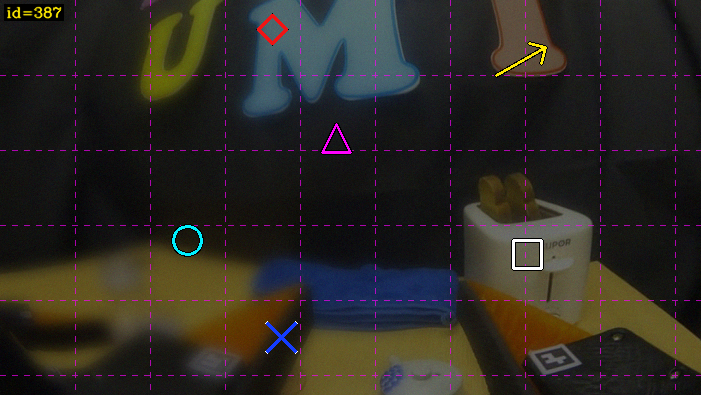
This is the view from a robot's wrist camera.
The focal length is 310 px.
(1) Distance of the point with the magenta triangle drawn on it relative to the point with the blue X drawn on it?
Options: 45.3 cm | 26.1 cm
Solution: 45.3 cm
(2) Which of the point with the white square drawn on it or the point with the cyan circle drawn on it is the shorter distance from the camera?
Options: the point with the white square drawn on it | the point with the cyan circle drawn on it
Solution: the point with the white square drawn on it
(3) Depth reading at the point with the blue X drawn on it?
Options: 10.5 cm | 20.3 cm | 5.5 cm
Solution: 10.5 cm
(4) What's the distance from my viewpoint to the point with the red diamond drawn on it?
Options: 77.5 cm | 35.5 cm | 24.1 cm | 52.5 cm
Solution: 52.5 cm
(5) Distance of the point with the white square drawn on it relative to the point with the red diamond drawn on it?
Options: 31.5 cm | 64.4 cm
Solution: 64.4 cm
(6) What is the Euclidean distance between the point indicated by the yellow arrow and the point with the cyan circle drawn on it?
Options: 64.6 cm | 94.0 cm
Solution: 94.0 cm
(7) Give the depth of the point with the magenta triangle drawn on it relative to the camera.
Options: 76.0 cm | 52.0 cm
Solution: 52.0 cm
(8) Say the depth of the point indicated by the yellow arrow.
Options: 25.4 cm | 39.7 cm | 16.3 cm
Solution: 39.7 cm
